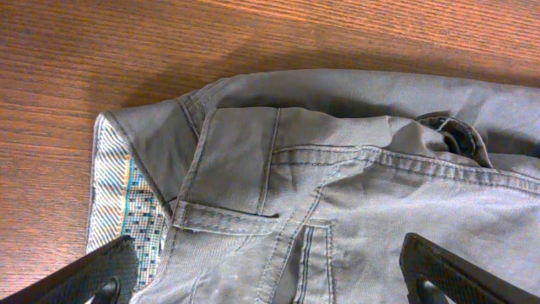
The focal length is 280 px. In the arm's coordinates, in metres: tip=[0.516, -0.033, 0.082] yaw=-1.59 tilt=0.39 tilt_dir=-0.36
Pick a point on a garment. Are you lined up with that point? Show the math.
Garment: at (295, 165)
Going straight down, the gripper lands at: (257, 212)
Gap right in the image ≈ 0.021 m
Gap up in the image ≈ 0.022 m
Image right, in the arm's axes = (cos(yaw), sin(yaw)) = (cos(-1.59), sin(-1.59)) = (-0.019, -1.000)
Image up, in the arm's axes = (-sin(yaw), cos(yaw)) = (1.000, -0.019)
Move = gap right × image right + gap up × image up = 0.021 × (-0.019, -1.000) + 0.022 × (1.000, -0.019) = (0.022, -0.021) m
New position = tip + move = (0.516, -0.033) + (0.022, -0.021) = (0.538, -0.054) m
Distance to move = √(0.022² + (-0.021)²) = 0.030 m
Lined up (within 0.02 m)? 0.030 ≥ 0.02, so no
